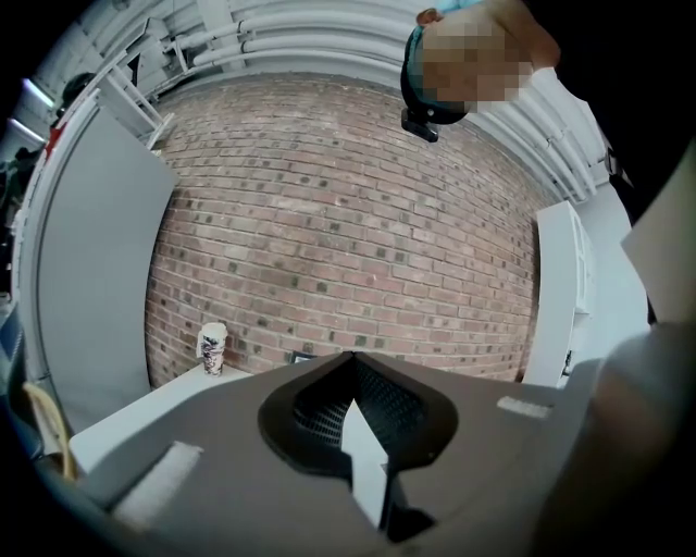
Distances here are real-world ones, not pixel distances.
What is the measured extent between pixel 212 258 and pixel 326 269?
0.466 m

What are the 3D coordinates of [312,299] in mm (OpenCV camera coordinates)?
(-135, 93, 578)

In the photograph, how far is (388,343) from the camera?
600 millimetres

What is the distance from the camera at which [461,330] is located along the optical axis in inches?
25.28

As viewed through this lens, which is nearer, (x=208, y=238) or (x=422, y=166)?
(x=208, y=238)

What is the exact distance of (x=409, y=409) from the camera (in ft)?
0.187

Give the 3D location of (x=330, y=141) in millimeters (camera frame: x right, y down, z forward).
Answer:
(-91, -599, 627)

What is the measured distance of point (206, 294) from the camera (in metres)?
0.529

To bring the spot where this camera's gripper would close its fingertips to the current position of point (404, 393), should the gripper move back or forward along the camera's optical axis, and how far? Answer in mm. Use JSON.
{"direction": "back", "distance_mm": 48}

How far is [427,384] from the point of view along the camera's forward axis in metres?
0.065

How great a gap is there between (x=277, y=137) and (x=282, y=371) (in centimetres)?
91.6

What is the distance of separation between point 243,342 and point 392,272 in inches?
24.90

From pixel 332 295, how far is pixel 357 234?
0.809 ft

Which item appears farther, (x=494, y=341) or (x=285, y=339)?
(x=494, y=341)

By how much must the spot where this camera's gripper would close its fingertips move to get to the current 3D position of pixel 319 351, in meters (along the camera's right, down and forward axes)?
(-0.122, 0.235, 0.458)

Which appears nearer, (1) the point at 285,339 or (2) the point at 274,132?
(1) the point at 285,339

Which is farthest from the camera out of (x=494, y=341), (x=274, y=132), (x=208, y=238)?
(x=494, y=341)

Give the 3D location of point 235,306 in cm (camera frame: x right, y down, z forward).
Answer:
(-43.2, 12.3, 54.2)

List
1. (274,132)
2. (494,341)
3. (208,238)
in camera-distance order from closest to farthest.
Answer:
(208,238) < (274,132) < (494,341)

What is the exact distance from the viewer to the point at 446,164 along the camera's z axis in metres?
0.696

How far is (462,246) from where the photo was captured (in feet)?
2.195

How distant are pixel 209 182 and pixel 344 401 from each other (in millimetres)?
931

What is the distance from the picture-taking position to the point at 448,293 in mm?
644

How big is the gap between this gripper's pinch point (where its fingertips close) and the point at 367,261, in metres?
0.513

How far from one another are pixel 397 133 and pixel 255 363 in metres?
1.238

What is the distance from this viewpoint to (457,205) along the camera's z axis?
2.238 ft

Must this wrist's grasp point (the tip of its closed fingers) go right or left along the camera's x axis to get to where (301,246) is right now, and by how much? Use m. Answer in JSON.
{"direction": "left", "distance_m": 0.185}
